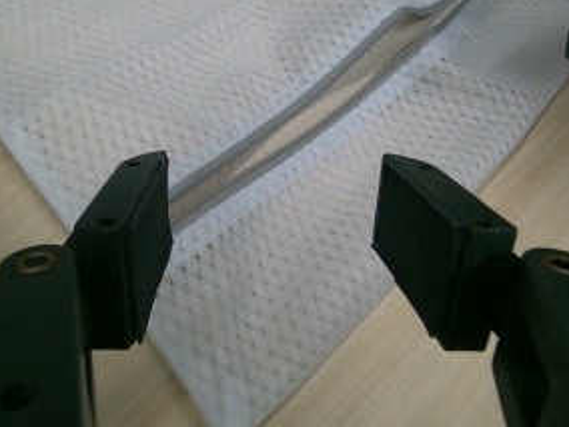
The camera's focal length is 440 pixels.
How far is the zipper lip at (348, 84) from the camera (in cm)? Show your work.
Real size ≈ 2.2 cm
Edge pixels: (335, 68), (361, 101)
Size in the image = √((361 − 335)² + (101 − 68)²) = 42 px
Distance from the camera = focal length × real size ÷ size in the image = 440 × 2.2 ÷ 42 = 23.0 cm
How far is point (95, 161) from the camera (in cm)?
19.2
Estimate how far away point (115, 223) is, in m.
0.078
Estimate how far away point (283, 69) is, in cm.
23.3
